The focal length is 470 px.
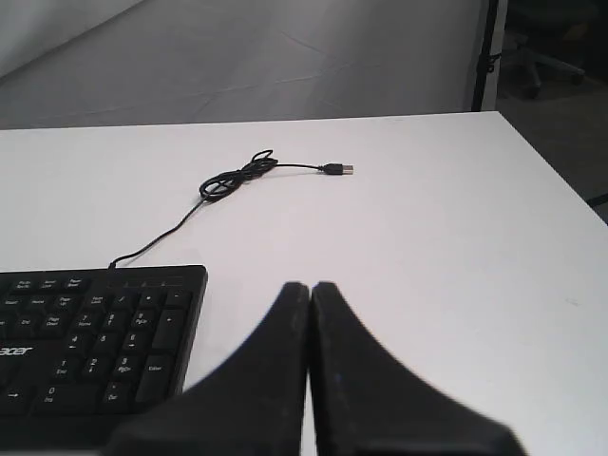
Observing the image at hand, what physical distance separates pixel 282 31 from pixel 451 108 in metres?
0.461

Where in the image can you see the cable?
[229,181]

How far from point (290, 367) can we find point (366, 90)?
1.117 m

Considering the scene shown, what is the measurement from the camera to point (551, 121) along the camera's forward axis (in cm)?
235.6

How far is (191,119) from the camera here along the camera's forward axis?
3.752 ft

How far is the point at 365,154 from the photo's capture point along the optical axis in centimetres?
59.0

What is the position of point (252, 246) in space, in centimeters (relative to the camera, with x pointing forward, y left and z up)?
(43.5, 4.8, -3.5)

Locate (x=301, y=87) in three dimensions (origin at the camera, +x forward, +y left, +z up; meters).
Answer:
(1.123, 0.004, 0.291)

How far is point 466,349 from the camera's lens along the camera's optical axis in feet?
1.085

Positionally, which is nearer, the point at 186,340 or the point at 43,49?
the point at 186,340

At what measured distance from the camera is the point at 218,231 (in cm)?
45.6

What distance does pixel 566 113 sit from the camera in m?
2.430

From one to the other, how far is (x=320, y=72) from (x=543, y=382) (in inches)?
36.14

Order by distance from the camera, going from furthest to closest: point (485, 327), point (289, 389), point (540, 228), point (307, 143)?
point (307, 143) → point (540, 228) → point (485, 327) → point (289, 389)

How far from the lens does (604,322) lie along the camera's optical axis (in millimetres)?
346

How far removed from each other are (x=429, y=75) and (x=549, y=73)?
2240 mm

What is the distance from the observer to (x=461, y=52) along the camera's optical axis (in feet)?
3.638

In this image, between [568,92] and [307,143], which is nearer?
[307,143]
